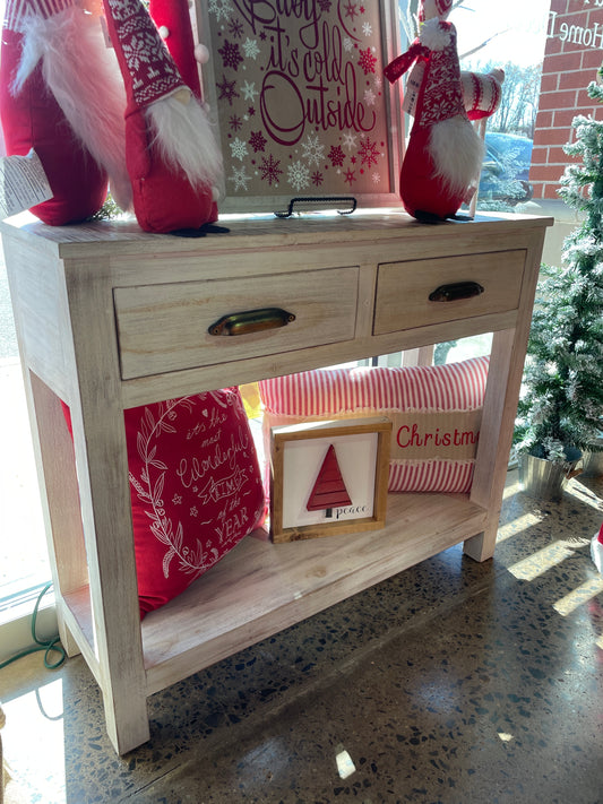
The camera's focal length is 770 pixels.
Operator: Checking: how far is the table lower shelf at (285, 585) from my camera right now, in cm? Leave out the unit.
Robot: 152.6
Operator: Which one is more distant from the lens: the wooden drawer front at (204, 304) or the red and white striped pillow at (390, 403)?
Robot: red and white striped pillow
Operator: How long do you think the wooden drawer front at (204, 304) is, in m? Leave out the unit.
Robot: 0.380
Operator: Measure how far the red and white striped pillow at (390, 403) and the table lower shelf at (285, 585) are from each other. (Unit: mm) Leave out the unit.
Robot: 507
